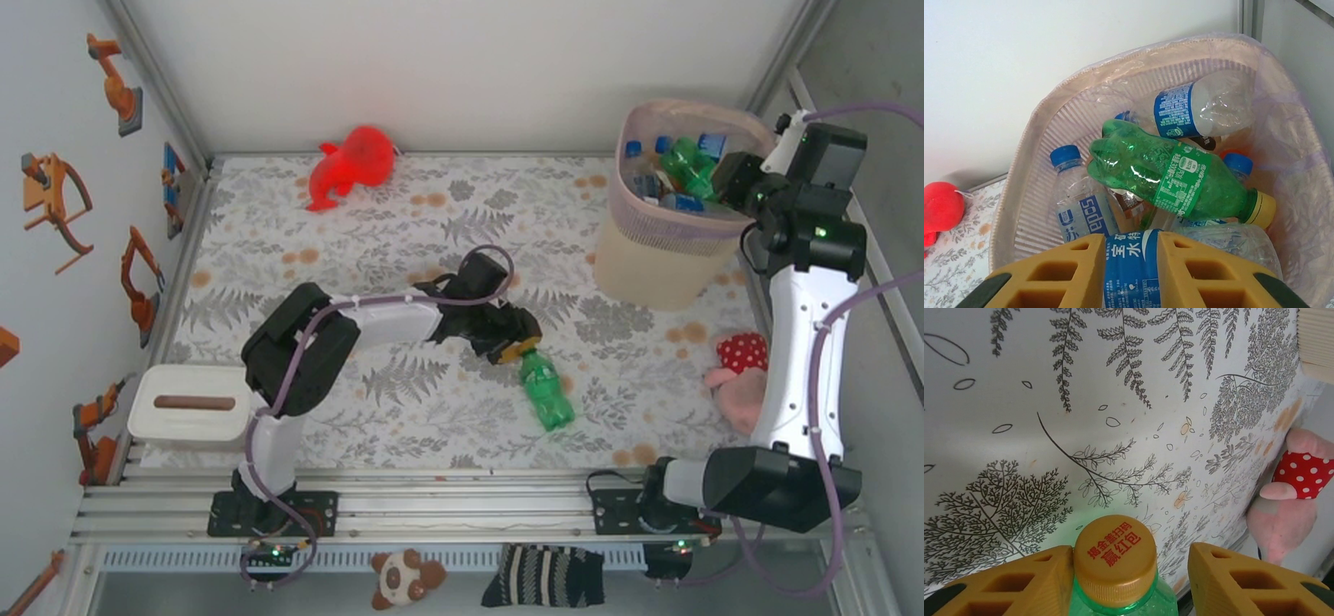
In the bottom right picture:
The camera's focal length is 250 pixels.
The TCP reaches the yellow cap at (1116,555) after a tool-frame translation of 0.5 cm left, 1.1 cm up and 1.0 cm back.
